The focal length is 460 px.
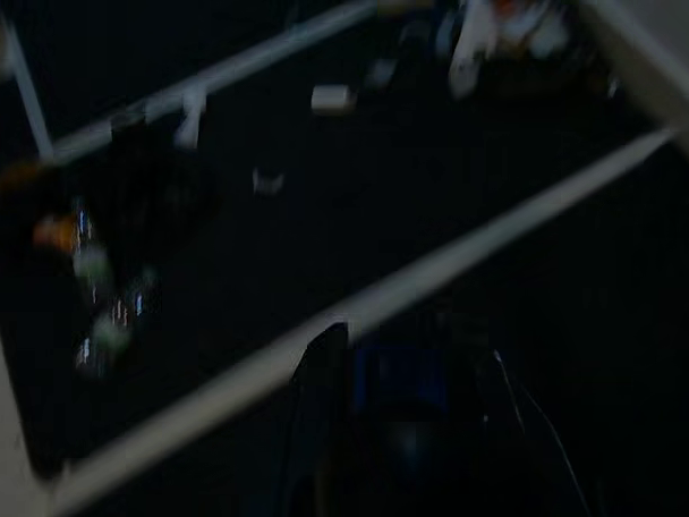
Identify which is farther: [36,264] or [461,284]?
[36,264]

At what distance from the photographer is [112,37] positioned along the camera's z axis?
41.85 inches

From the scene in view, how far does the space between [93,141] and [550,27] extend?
972 millimetres

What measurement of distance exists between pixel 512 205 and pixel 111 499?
0.85m

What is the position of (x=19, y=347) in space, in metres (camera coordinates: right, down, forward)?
(-0.620, 0.170, 0.877)

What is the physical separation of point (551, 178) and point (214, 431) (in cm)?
74.0

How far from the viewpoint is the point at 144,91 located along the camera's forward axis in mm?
1004

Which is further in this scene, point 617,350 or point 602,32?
point 602,32

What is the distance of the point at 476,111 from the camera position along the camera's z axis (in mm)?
900

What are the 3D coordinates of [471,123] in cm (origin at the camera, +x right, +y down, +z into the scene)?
(24.7, -26.3, 89.3)

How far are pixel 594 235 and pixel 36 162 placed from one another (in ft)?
3.63

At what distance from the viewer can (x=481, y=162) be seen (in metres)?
0.86

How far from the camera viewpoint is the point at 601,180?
0.82 m

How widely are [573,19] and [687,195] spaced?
1.298ft

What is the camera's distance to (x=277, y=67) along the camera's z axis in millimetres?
988

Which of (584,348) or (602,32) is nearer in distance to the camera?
(584,348)

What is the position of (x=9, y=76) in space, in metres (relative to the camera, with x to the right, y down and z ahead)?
(-0.771, -0.419, 1.057)

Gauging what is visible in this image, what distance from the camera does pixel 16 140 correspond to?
3.284 ft

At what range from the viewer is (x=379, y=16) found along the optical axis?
1.01m

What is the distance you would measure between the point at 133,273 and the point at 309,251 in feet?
1.14

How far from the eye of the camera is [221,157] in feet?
3.05
